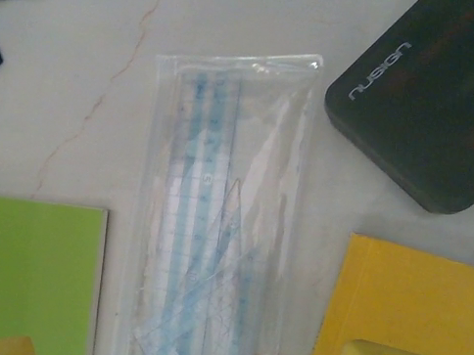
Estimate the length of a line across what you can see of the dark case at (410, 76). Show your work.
Actual span ≈ 7.1 cm
Opposite edges: (410, 8), (410, 196)
Span in pixels = 196 − 8 = 188 px
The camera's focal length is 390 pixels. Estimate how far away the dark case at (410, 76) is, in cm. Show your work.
Depth = focal length × actual span ÷ span in pixels = 390 × 7.1 ÷ 188 = 14.7 cm
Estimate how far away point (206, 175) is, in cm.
19.6
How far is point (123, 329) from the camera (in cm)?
21.0
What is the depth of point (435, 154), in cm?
13.9
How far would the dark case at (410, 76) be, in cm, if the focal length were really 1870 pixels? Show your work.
Depth = focal length × actual span ÷ span in pixels = 1870 × 7.1 ÷ 188 = 70.6 cm
